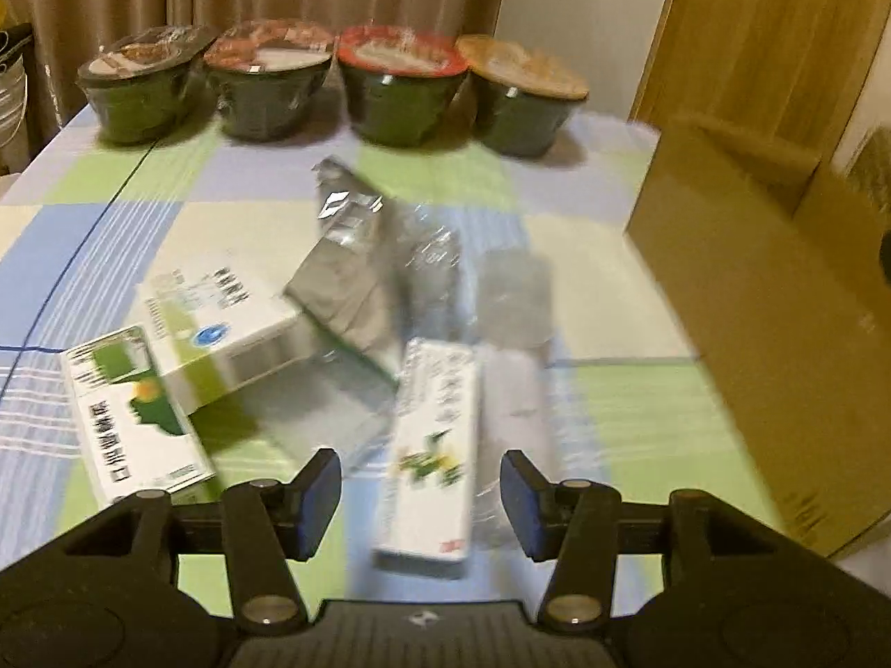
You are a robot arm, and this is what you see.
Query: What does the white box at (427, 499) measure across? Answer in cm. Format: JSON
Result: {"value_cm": 4.0}
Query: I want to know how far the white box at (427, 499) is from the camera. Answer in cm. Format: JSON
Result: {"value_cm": 22.0}
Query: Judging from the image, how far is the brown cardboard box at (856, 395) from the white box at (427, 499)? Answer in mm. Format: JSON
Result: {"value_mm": 227}
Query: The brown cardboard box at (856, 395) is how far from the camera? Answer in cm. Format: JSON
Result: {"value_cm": 19.8}
